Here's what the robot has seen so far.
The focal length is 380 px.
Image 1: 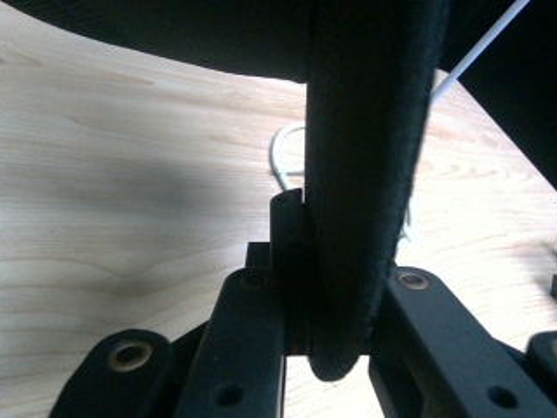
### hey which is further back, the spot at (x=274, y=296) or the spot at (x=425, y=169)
the spot at (x=425, y=169)

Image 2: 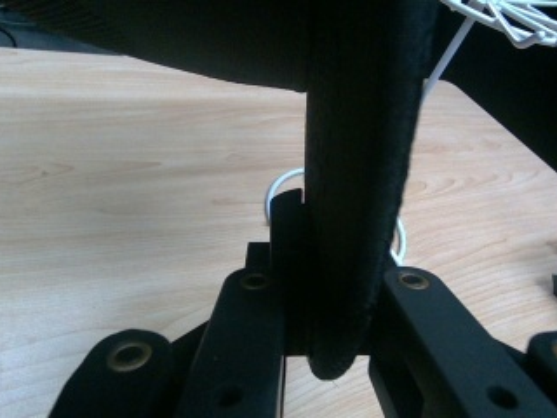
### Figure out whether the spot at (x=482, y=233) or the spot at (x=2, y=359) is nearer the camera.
the spot at (x=2, y=359)

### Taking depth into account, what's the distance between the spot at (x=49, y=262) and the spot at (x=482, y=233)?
around 40.5 cm

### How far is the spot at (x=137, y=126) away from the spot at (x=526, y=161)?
around 54.3 cm

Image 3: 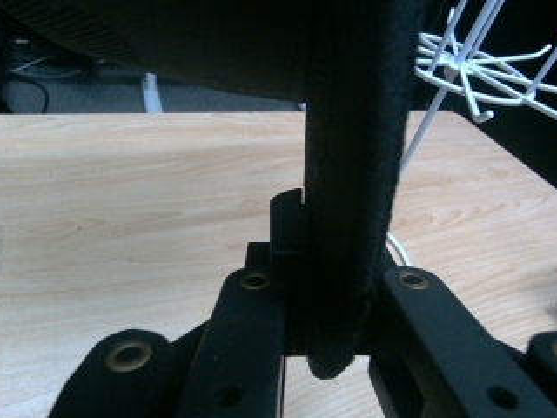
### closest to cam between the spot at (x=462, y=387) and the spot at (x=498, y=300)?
the spot at (x=462, y=387)

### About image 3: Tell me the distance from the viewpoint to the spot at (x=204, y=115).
around 52.7 cm

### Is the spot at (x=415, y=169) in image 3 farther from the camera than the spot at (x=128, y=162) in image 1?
yes

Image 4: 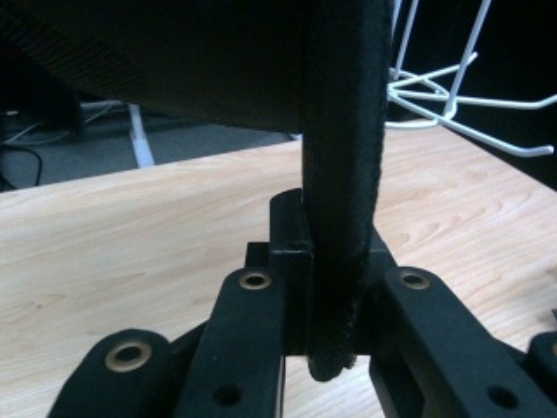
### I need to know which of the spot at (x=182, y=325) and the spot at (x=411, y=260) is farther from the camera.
the spot at (x=411, y=260)

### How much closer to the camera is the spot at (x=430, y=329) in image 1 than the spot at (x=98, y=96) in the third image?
150.8 cm

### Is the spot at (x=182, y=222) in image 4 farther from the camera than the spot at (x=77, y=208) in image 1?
yes

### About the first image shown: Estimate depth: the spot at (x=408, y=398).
around 6.8 cm

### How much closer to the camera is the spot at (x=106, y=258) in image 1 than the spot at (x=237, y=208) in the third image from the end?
14.7 cm

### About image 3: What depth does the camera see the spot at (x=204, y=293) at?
around 31.5 cm

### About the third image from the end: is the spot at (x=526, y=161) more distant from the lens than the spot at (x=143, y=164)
yes

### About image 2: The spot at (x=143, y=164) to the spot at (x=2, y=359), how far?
around 18.1 cm

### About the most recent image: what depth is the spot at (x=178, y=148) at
around 170.0 cm

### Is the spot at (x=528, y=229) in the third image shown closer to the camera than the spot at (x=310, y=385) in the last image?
no

